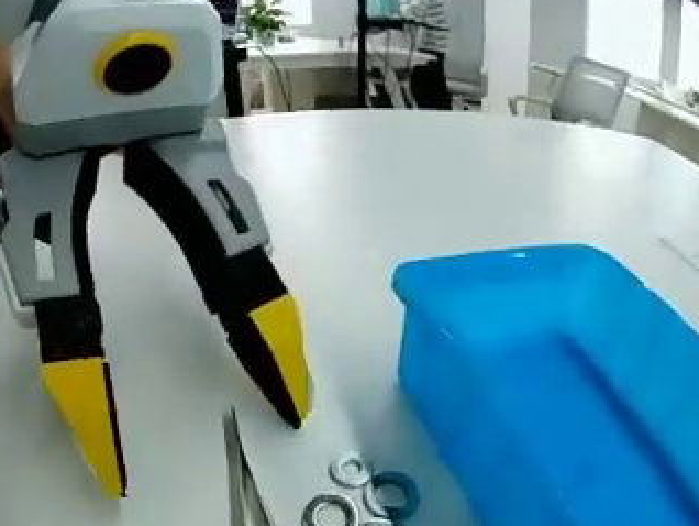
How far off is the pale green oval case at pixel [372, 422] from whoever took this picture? There isn't a pale green oval case in this view.
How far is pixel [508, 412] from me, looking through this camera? It's roughly 4.8 inches from the lens.
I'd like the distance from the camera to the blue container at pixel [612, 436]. About 6.8 inches from the camera.
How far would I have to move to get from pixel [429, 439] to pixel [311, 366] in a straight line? They're about 2.5 inches apart.
